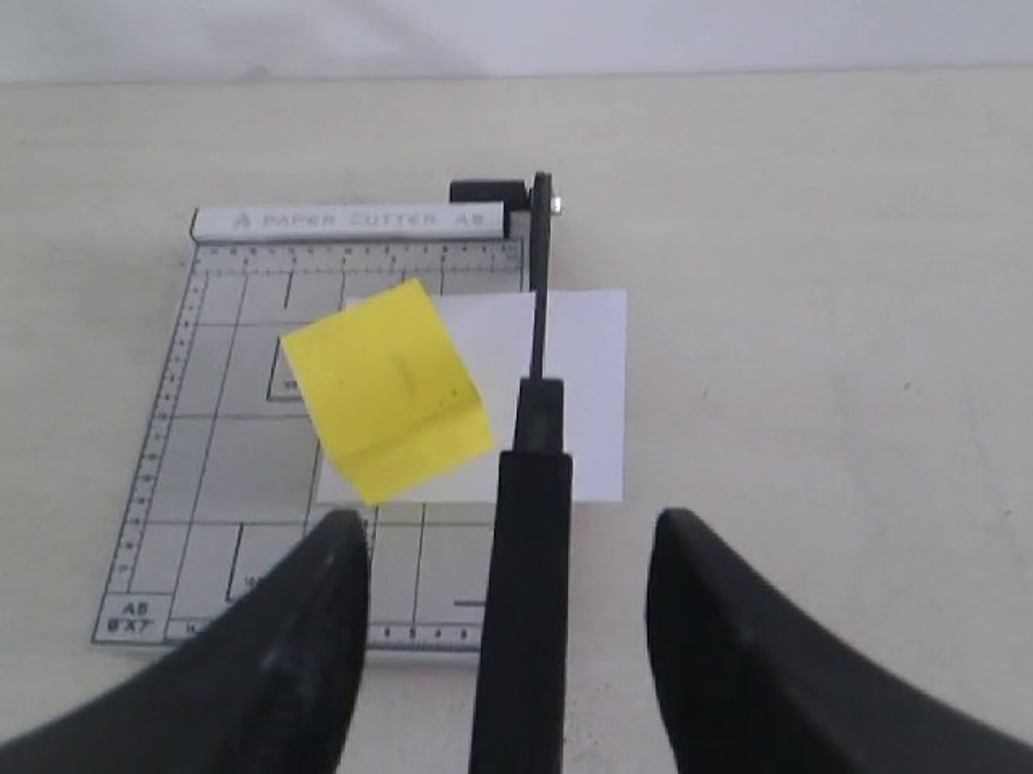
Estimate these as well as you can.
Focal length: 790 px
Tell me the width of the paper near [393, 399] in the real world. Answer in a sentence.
The real width of the paper near [393, 399] is roughly 60 mm.
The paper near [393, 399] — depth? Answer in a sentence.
The image puts the paper near [393, 399] at a depth of 297 mm.
